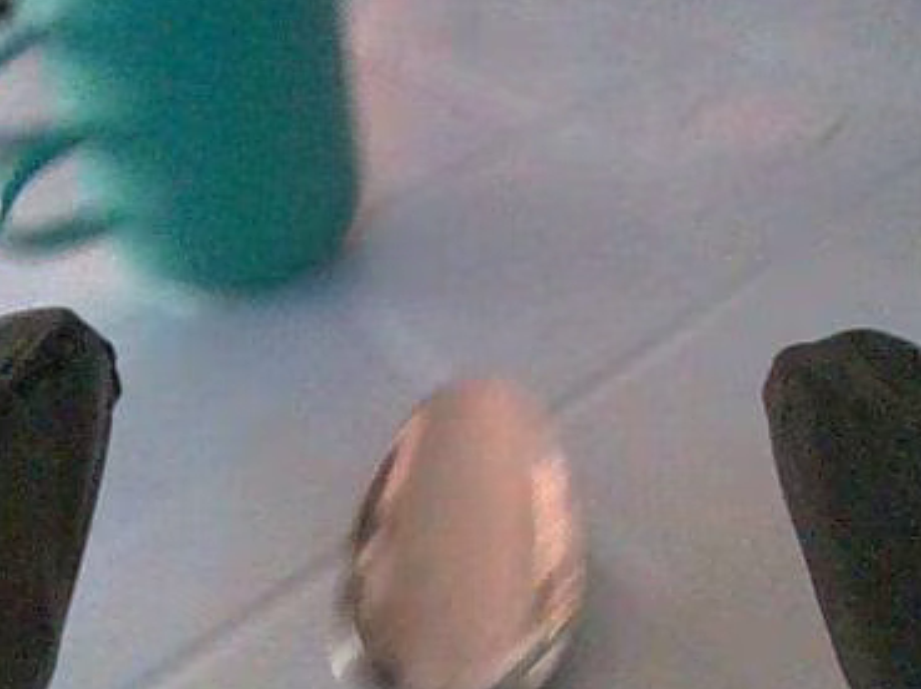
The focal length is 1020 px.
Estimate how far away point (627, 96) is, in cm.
35.8
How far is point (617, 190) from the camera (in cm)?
29.9
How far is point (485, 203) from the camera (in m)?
0.302
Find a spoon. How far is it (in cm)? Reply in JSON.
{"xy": [462, 587], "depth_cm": 16.8}
